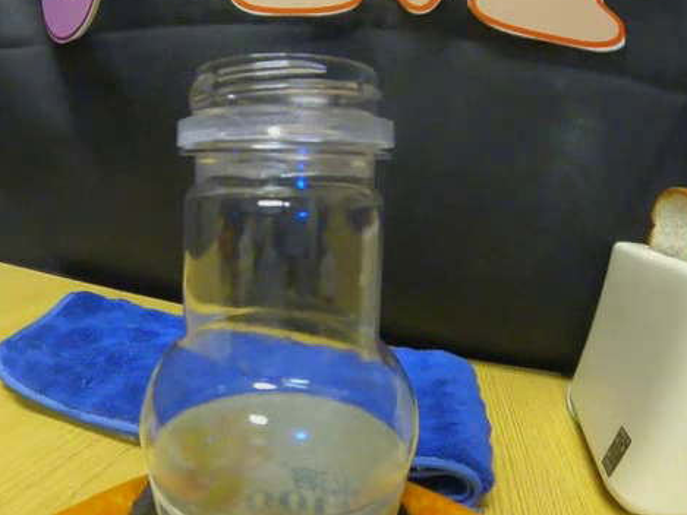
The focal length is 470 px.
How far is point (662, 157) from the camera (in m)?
0.305
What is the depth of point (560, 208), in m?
0.361
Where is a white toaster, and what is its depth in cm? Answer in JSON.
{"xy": [673, 385], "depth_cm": 18.2}
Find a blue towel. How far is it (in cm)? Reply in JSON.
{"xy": [81, 356], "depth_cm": 33.5}
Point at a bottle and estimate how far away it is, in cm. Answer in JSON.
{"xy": [276, 426], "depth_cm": 8.7}
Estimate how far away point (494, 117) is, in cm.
35.8
